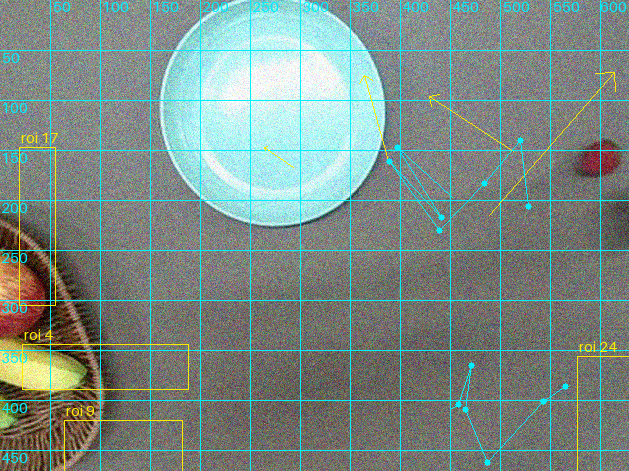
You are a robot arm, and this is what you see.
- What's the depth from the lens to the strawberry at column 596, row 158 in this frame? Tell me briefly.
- Close to 534 mm.
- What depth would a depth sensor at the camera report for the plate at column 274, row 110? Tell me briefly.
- That's 551 mm.
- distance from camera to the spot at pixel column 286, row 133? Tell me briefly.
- Somewhere near 553 mm.
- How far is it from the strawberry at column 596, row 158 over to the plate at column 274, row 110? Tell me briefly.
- 295 mm or so.
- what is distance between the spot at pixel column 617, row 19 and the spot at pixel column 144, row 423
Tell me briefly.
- Around 591 mm.
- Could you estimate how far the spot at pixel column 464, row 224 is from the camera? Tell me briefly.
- Maybe 565 mm.
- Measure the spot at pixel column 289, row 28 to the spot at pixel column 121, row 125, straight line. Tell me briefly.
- Looks like 177 mm.
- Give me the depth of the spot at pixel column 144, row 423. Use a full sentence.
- The spot at pixel column 144, row 423 sits about 602 mm away.
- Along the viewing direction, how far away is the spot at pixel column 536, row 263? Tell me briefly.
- 568 mm, roughly.
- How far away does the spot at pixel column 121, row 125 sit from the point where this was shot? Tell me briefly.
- 560 mm.
